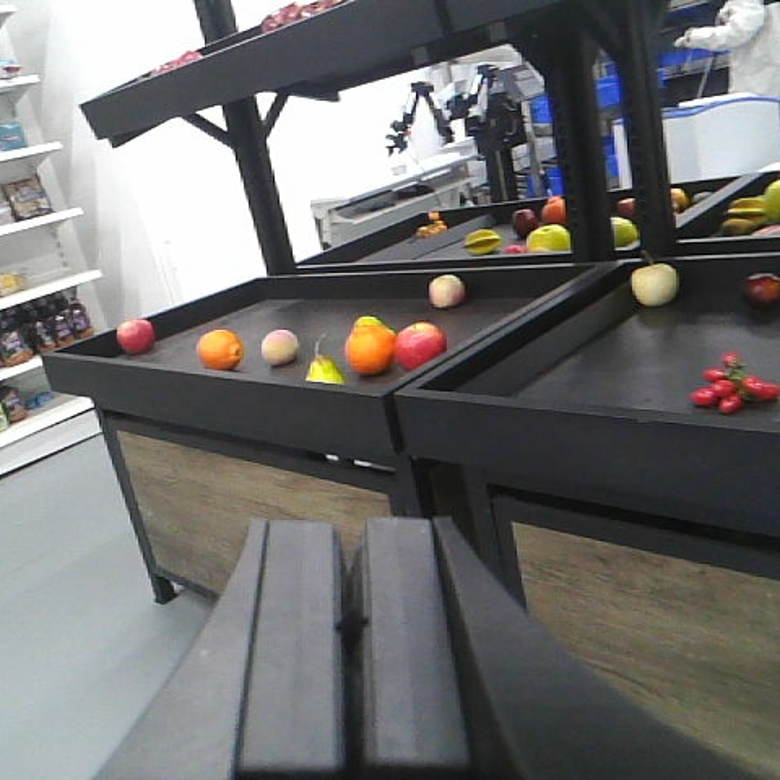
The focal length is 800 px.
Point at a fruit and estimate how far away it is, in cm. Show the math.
Position in the image: (221, 350)
Opposite edges: (197, 349), (242, 349)
Size in the image = 242 - 197 = 45 px
Physical size ~ 9.4 cm
Depth = focal length * physical size / size in the image = 800 * 9.4 / 45 = 167.1 cm
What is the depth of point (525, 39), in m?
1.489
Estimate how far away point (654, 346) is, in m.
1.290
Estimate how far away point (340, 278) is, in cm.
215.2
